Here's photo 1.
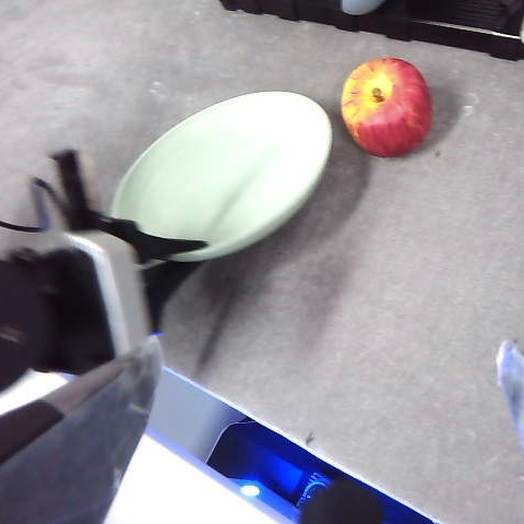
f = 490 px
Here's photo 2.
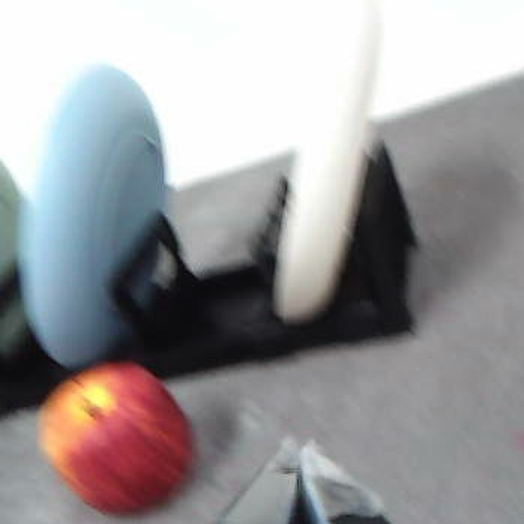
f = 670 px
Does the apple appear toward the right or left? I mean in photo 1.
right
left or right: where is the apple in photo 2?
left
